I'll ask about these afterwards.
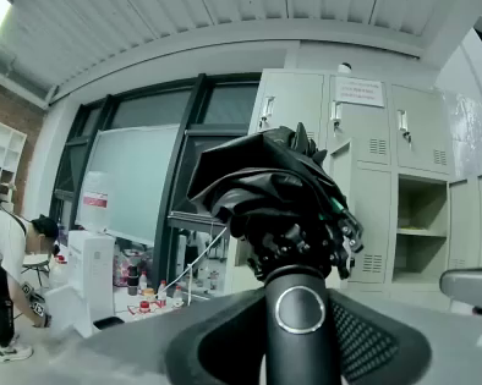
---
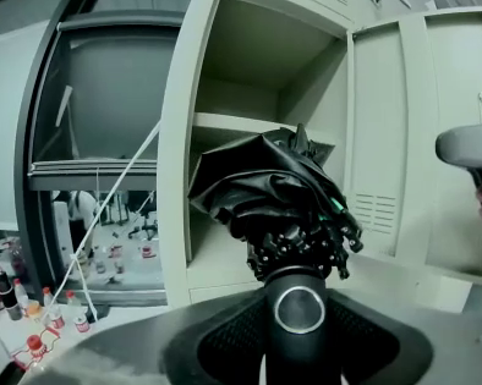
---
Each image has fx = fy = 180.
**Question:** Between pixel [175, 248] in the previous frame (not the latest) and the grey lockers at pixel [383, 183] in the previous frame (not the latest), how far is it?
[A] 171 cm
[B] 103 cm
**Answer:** A

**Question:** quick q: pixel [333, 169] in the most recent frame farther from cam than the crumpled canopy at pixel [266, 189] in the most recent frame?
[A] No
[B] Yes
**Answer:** B

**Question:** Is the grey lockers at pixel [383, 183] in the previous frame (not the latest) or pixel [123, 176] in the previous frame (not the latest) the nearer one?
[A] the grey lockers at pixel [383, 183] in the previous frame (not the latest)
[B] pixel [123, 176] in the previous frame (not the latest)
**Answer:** A

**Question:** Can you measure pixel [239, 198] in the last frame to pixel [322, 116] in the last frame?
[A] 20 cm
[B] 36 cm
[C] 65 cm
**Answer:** B

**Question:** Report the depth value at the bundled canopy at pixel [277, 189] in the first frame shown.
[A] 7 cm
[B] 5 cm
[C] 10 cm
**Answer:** C

